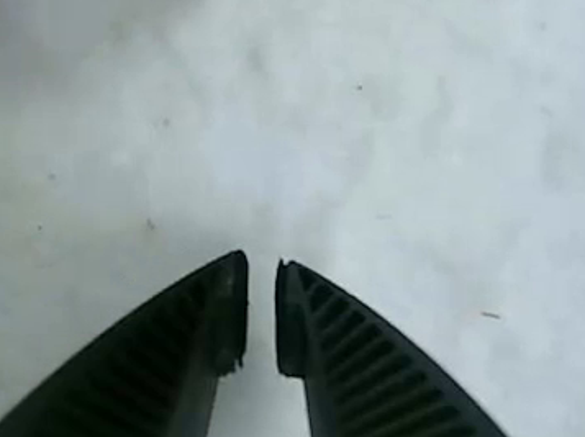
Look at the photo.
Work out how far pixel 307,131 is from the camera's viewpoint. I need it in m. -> ~0.134 m.
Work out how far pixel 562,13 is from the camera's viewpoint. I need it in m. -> ~0.134 m.
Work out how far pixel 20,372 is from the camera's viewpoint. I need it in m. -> ~0.134 m.
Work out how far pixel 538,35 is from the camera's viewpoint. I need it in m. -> ~0.134 m.
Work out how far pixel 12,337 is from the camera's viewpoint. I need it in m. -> ~0.134 m.
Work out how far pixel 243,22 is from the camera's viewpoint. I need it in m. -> ~0.134 m.
